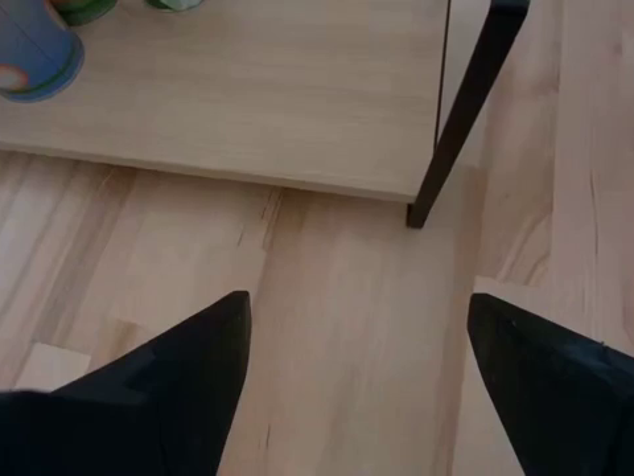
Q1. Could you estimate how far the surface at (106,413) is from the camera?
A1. 4.9 centimetres

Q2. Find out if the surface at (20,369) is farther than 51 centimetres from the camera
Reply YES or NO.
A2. NO

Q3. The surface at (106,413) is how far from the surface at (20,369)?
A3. 28.7 centimetres

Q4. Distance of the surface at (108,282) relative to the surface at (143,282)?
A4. 2.4 centimetres

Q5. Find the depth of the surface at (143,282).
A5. 29.0 centimetres

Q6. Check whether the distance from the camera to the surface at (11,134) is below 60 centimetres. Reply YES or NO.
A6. YES

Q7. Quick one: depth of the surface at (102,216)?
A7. 30.8 centimetres

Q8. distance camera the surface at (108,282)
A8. 29.1 centimetres

